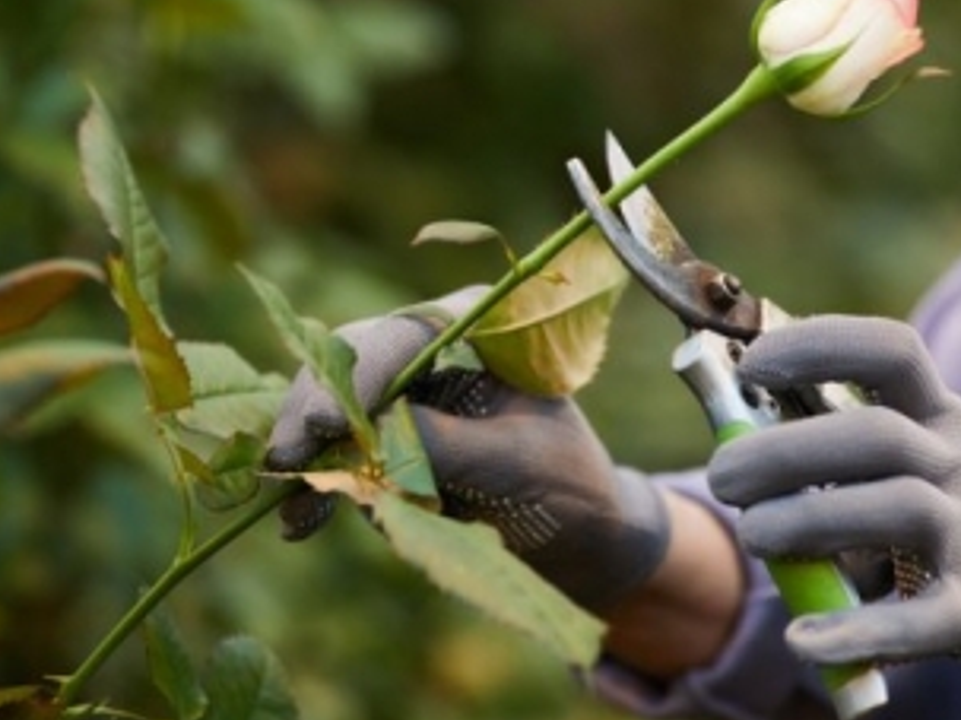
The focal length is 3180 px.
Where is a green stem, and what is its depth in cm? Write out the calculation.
Location: (420, 366)
Endpoints: (58, 689), (762, 68)
Span in the image = √((762 - 58)² + (689 - 68)²) = 939 px
Physical span ≈ 28.3 cm
Depth = focal length · physical span / span in the image = 3180 · 28.3 / 939 = 95.8 cm
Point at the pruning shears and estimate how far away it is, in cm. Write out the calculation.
Location: (721, 385)
Endpoints: (613, 137), (880, 702)
Span in the image = √((880 - 613)² + (702 - 137)²) = 625 px
Physical span ≈ 19.9 cm
Depth = focal length · physical span / span in the image = 3180 · 19.9 / 625 = 101.3 cm
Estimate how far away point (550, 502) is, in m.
1.109
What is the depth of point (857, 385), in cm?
101.5
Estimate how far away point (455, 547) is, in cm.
93.7
